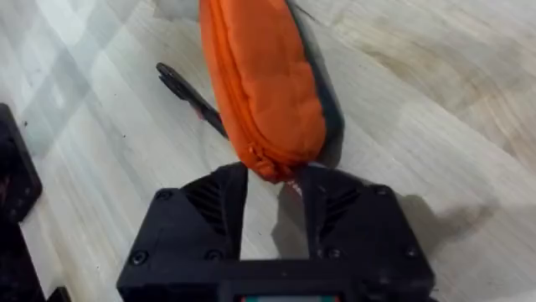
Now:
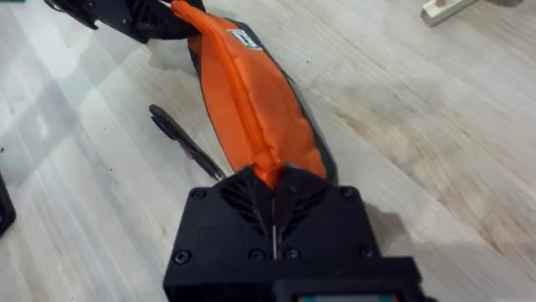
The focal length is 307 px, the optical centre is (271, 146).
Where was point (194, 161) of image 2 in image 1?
[206, 121]
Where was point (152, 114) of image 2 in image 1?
[159, 73]
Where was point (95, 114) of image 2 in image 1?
[105, 79]
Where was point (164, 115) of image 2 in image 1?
[172, 73]
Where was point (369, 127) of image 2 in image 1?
[409, 64]
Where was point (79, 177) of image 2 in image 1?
[94, 146]
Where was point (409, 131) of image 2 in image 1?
[461, 63]
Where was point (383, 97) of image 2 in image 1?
[427, 24]
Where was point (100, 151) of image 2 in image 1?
[112, 118]
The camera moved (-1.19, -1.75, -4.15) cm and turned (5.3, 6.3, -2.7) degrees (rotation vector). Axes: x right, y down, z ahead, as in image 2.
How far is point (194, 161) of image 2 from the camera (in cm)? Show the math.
In image 1: (206, 121)
Lens distortion: small
Corrected for the turn = (206, 121) rotated by (-5.3, -6.3, 2.7) degrees = (171, 145)
Shift in x = 171 - 194 = -23 px
Pixels from centre = 171 - 271 = -100 px
Depth = (focal length · move right - pixels from centre · move ahead) / shift = (307 · (-1.19) - (-100) · (-4.15)) / (-23) = (-365.33 - 415) / (-23) = -780.33 / (-23) = 33.9 cm
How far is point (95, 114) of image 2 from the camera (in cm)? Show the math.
In image 1: (105, 79)
Lens distortion: small
Corrected for the turn = (105, 79) rotated by (-5.3, -6.3, 2.7) degrees = (65, 96)
Shift in x = 65 - 95 = -30 px
Pixels from centre = 65 - 271 = -206 px
Depth = (focal length · move right - pixels from centre · move ahead) / shift = (307 · (-1.19) - (-206) · (-4.15)) / (-30) = (-365.33 - 854.9) / (-30) = -1220.23 / (-30) = 40.7 cm
